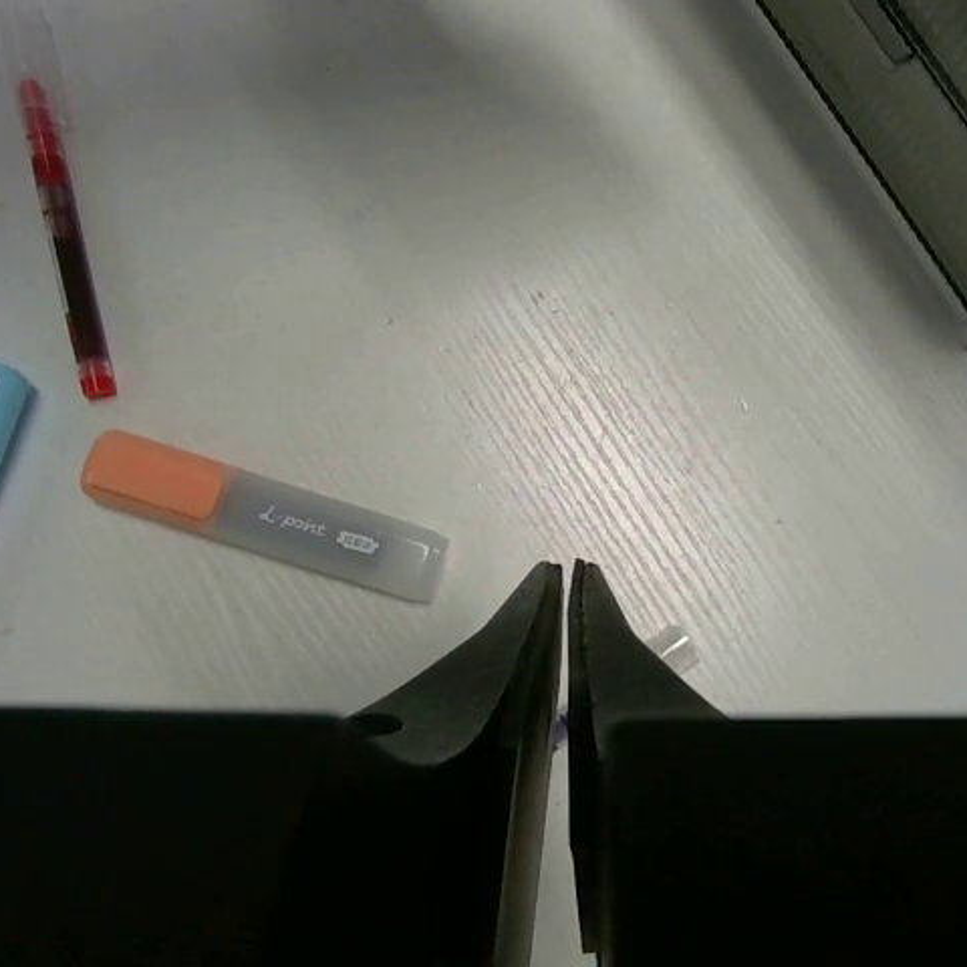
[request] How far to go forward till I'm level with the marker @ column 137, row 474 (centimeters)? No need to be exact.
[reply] 8
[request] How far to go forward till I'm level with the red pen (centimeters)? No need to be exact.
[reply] 17
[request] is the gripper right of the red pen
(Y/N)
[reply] Y
